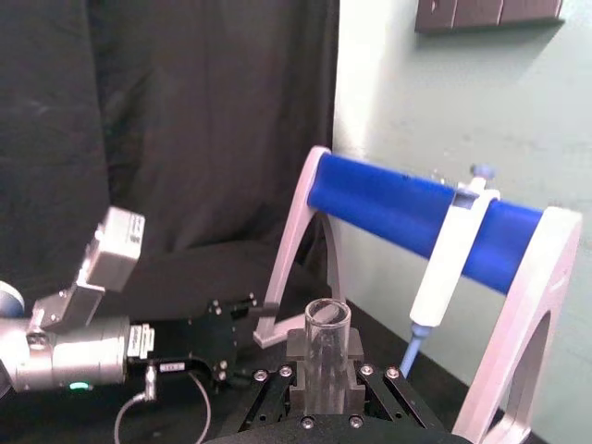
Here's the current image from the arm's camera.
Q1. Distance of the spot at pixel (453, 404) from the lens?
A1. Its depth is about 44.3 cm.

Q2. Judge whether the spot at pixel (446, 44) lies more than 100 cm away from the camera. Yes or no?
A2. no

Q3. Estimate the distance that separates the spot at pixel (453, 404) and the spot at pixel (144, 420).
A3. 36.0 cm

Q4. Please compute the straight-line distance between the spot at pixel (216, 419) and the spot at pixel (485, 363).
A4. Looks like 28.0 cm.

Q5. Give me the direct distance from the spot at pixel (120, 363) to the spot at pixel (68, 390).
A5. Roughly 17.2 cm.

